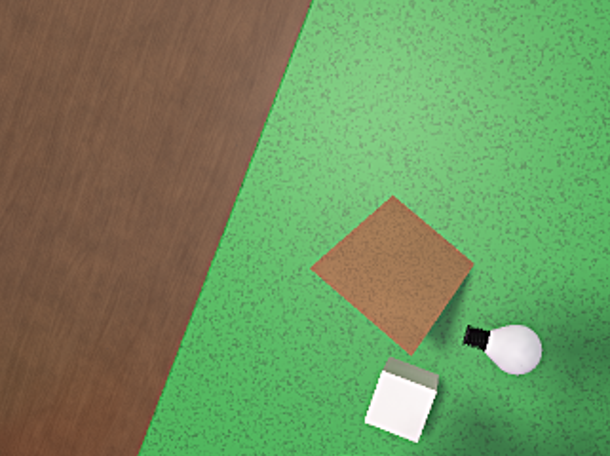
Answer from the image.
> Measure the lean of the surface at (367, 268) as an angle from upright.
Roughly 29°
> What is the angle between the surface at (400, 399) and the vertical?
Roughly 90°
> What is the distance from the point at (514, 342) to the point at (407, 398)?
Roughly 0.07 meters
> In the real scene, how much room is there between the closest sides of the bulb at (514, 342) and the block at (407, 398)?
Roughly 0.03 meters
